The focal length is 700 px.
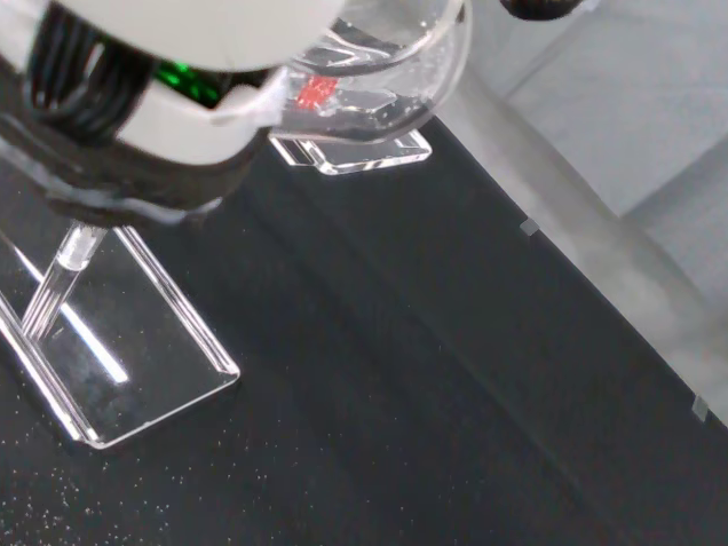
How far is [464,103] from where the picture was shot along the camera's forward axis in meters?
1.047

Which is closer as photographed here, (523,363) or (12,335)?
(12,335)

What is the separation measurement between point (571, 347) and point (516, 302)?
69mm

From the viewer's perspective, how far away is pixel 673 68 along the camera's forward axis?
84.7cm

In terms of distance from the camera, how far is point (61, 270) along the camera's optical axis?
36.2cm

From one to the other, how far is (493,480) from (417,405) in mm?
71

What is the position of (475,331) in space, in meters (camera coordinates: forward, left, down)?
(0.572, -0.091, 0.048)

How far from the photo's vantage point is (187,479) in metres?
0.335

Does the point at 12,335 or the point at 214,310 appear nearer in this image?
the point at 12,335

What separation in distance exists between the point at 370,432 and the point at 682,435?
15.58 inches

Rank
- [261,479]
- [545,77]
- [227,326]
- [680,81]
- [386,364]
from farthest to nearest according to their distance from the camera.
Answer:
[545,77], [680,81], [386,364], [227,326], [261,479]

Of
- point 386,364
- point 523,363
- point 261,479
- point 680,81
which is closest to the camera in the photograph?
point 261,479

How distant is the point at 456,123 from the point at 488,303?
1.720 ft

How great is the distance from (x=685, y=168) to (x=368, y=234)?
52.9 centimetres

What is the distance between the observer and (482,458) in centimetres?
47.5

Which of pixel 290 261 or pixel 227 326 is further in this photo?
pixel 290 261

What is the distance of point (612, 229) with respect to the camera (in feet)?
3.300

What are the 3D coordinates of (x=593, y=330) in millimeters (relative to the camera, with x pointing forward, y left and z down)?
(705, -230, 58)

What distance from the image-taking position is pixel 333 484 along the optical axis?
1.264ft

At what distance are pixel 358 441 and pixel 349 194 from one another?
0.240m

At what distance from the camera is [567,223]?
104.9 cm

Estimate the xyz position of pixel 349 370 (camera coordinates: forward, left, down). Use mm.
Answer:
(451, 9, 63)

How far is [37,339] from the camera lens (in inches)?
13.04
